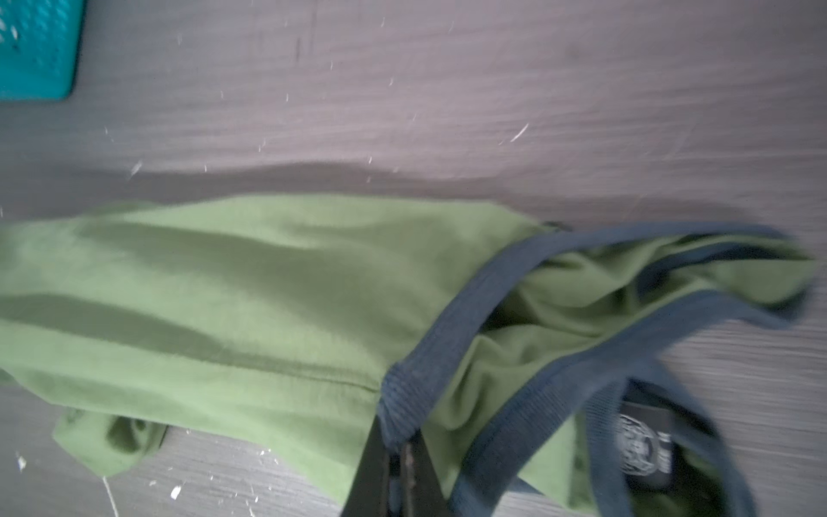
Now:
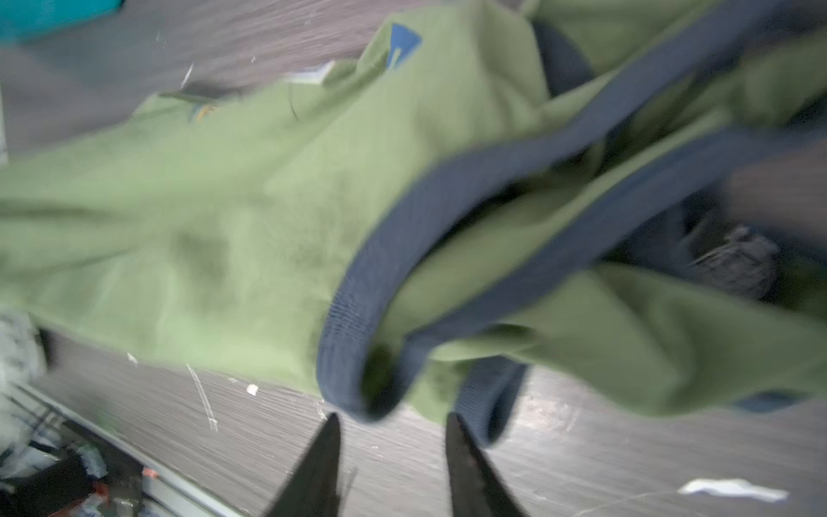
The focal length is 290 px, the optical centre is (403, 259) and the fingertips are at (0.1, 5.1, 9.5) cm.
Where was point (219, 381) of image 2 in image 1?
[135, 486]
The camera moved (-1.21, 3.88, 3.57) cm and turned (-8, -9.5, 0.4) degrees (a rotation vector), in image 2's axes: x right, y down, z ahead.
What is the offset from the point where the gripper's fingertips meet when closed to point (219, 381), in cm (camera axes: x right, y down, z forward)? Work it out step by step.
Match in image 1: (135, 486)
Lens distortion: small, but non-square pixels can throw off triangulation
Depth by eye ≈ 27.6 cm
Right of the camera ≈ -17.6 cm
Down from the camera ≈ 10.8 cm
Offset = (right, down, depth) − fingertips = (-17.6, 10.8, 27.6) − (0.1, 5.1, 9.5) = (-17.7, 5.7, 18.1) cm
Would the fingertips close on that exact spot? no
